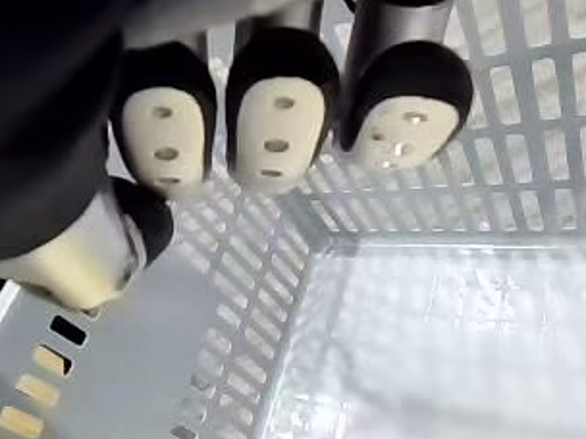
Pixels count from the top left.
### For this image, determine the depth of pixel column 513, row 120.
0.279 m

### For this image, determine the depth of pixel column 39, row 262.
0.084 m

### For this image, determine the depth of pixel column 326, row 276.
0.379 m

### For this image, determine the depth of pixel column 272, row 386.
0.348 m

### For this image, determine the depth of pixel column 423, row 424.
0.317 m

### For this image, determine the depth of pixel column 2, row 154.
0.061 m

